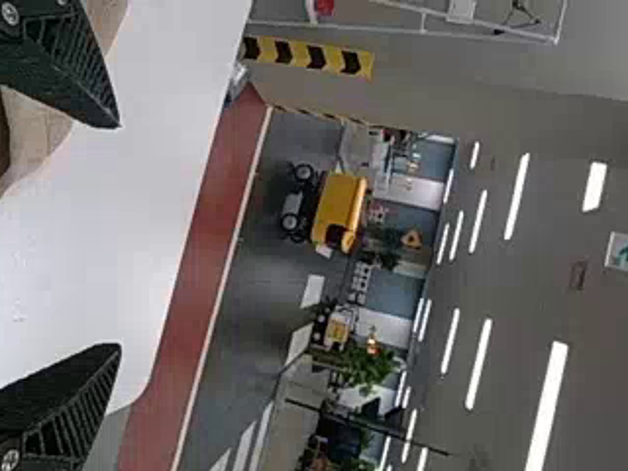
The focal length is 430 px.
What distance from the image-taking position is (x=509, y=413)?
4.617 m

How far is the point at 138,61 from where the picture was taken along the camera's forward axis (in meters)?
0.429

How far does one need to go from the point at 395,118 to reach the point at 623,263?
66.18 inches

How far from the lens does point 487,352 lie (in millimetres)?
5966

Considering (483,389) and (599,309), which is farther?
(483,389)

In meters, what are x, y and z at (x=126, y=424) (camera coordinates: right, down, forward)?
(-1.029, 1.040, 2.270)

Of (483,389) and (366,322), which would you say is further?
(366,322)

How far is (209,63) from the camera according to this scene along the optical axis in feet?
1.869

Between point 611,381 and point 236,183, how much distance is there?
2.859 m

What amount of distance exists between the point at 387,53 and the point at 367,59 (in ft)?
0.329

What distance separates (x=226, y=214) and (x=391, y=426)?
4.718 m

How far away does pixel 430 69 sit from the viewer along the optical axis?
2.131m

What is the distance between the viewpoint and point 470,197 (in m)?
10.530

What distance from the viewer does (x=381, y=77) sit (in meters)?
2.244

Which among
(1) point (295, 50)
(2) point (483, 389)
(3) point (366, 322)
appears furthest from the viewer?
(3) point (366, 322)

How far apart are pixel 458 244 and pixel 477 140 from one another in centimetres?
804.0

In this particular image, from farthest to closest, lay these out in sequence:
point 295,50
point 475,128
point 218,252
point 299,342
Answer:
point 299,342, point 218,252, point 475,128, point 295,50

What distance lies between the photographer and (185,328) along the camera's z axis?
2.711 meters

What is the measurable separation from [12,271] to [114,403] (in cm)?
26.5

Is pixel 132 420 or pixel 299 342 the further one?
pixel 299 342

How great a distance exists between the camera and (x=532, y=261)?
199.71 inches

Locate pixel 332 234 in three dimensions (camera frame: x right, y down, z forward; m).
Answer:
(0.173, -0.010, 4.179)

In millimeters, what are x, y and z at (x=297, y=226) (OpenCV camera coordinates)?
(-173, -87, 4230)
